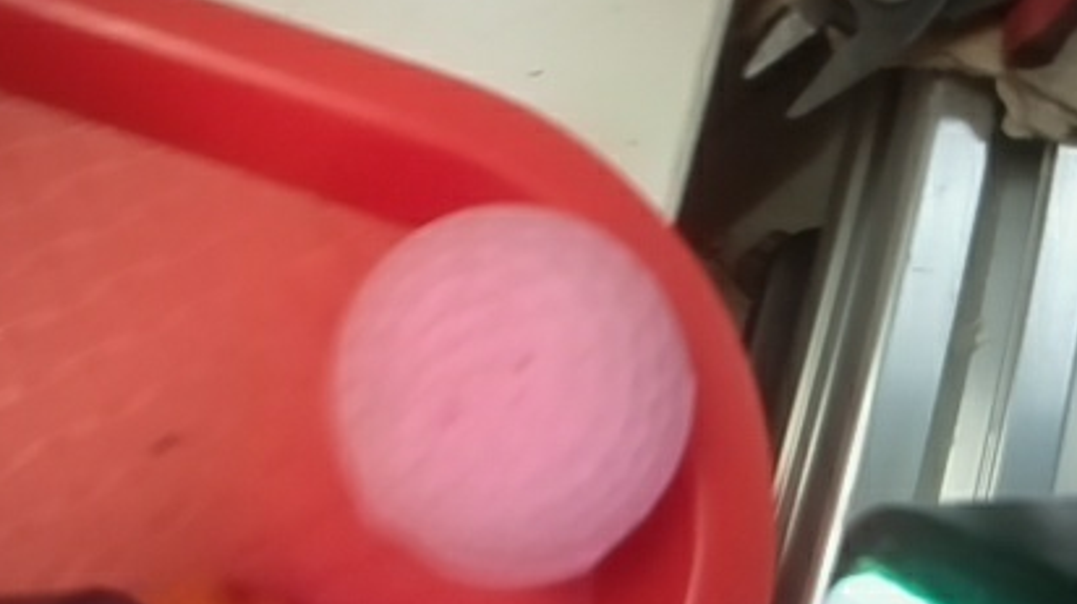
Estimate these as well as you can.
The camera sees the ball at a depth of 0.087 meters.
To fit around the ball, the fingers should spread 0.040 meters.
